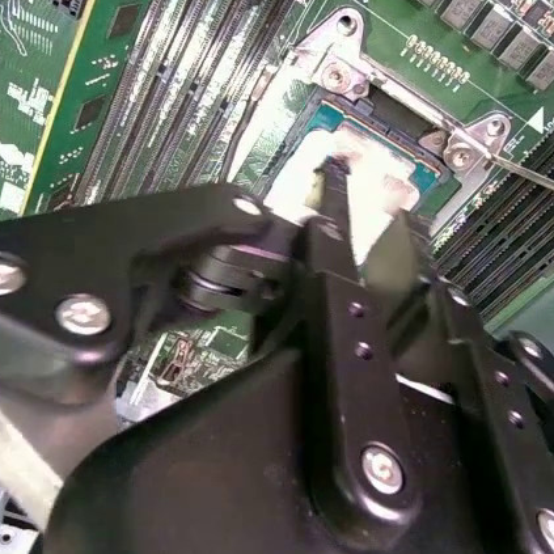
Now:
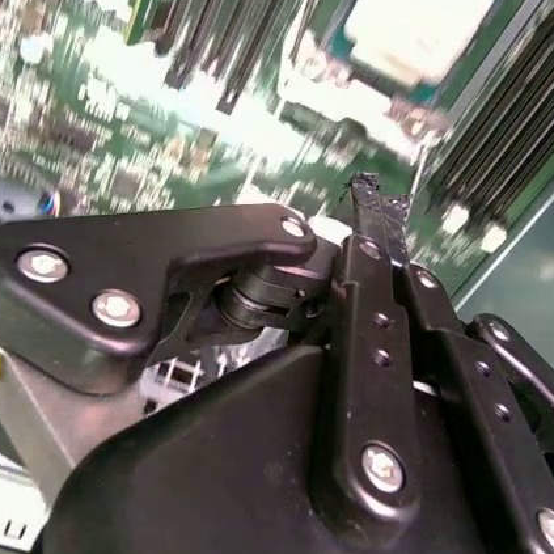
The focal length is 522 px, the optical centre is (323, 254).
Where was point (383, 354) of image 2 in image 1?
on the gripper
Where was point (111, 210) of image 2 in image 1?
hidden
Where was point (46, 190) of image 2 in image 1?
out of view
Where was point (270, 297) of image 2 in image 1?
moved
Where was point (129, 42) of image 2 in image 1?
hidden
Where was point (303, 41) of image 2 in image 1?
hidden
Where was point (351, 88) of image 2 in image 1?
hidden
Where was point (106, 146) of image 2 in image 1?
hidden
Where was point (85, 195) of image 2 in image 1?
hidden
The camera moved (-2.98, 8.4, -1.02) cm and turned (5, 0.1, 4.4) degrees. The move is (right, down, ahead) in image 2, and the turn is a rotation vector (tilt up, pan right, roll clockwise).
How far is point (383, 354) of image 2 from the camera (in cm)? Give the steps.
In image 1: it moves with the camera, so can't triangulate
Depth ≈ 8.5 cm
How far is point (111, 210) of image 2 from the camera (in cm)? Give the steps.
In image 1: hidden, so can't triangulate
Depth ≈ 23.6 cm
